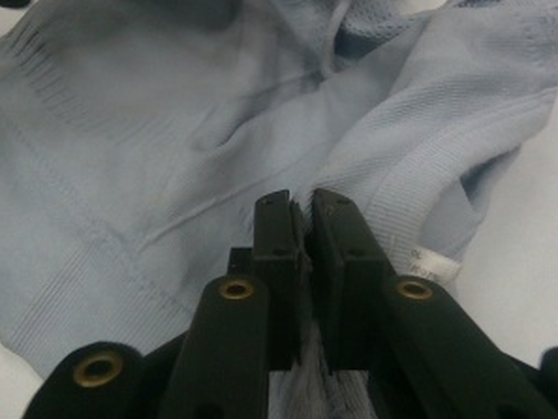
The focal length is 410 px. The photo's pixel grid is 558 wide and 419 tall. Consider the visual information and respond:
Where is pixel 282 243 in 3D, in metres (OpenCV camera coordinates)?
(0.001, 0.007, 0.084)

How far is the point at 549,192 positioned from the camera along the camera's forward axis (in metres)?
0.193

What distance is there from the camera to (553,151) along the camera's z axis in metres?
0.204

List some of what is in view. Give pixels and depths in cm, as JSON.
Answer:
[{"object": "small white label", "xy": [431, 262], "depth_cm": 12.3}]

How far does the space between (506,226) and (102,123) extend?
18.5cm

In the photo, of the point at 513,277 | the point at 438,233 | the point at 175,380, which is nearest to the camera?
the point at 175,380

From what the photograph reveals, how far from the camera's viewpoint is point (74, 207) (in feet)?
0.533

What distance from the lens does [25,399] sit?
0.146 metres

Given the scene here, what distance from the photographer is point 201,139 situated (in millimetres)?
177

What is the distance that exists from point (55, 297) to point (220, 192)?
7.6 cm

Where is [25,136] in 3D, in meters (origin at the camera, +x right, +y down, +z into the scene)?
(-0.110, -0.032, 0.170)

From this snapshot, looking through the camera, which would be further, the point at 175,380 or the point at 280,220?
the point at 280,220

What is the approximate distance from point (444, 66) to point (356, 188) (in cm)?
7.3

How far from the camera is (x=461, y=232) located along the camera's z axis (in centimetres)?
15.0

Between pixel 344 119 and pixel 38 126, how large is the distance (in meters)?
0.138

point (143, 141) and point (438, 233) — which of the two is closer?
point (438, 233)

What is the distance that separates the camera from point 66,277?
15.5cm

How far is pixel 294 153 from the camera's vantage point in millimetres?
188
